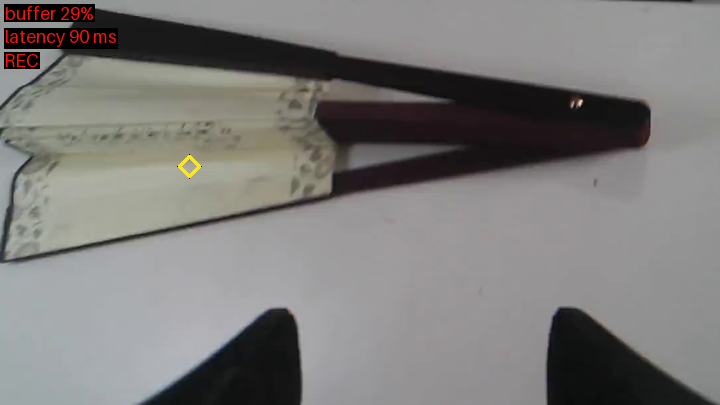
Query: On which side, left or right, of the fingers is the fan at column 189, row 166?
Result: left
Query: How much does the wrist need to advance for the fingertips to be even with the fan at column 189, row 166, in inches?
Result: 7.5
